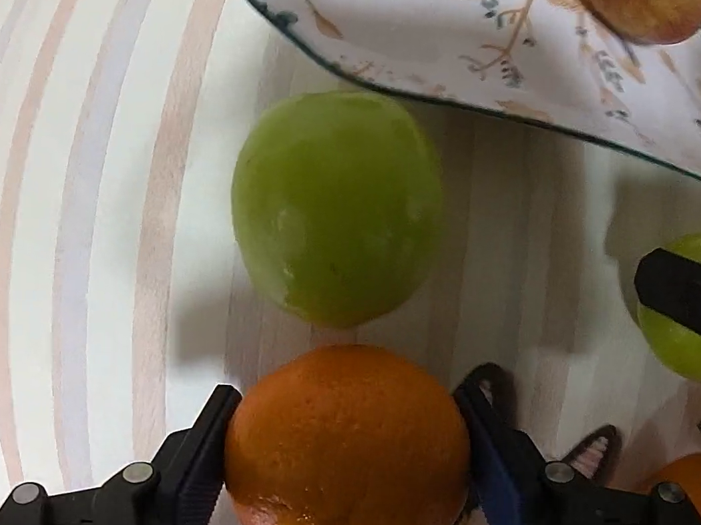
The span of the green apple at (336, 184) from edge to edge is 5.0 cm.
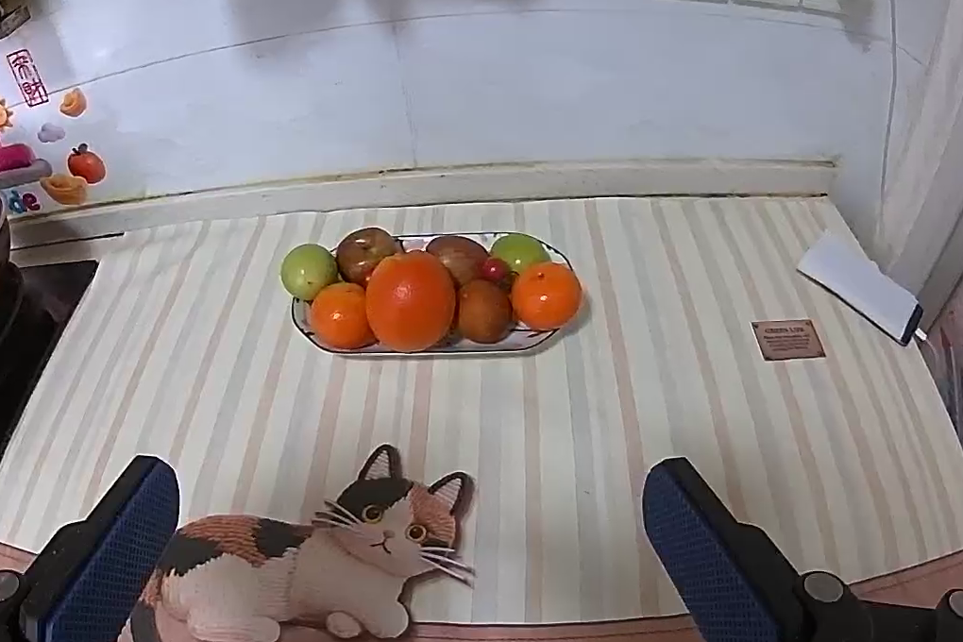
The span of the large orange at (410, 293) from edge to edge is 7.6 cm.
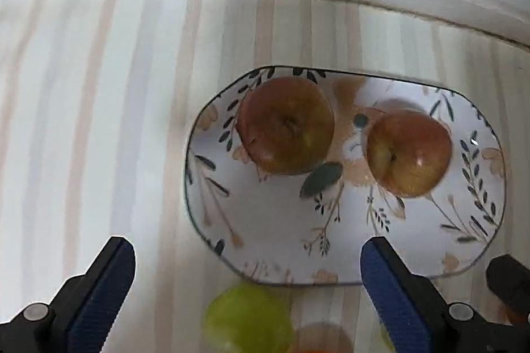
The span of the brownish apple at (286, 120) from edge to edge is 6.0 cm.
